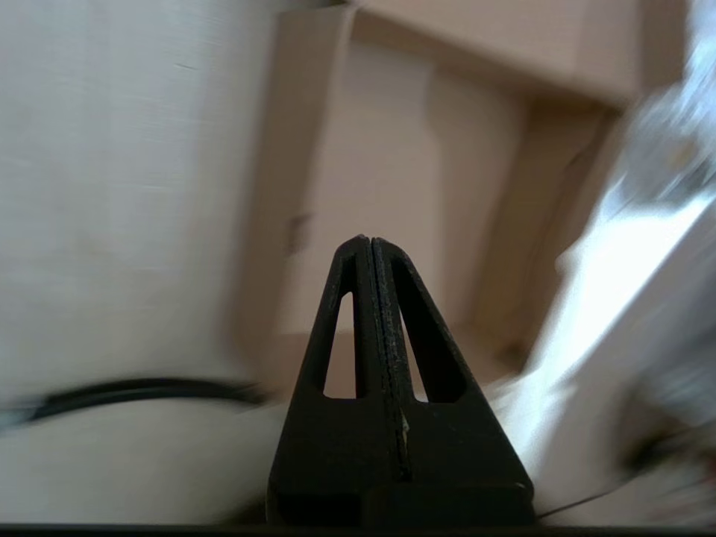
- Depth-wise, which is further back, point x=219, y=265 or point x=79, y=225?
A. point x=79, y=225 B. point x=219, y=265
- B.
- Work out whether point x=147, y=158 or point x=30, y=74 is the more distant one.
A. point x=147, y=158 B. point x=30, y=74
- A.
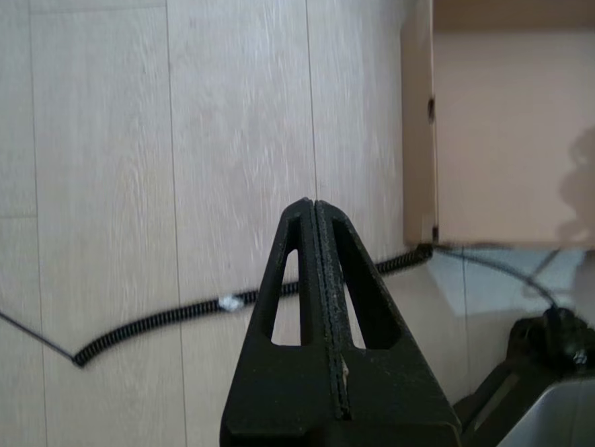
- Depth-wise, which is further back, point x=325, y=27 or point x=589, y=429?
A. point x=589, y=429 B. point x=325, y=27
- B.
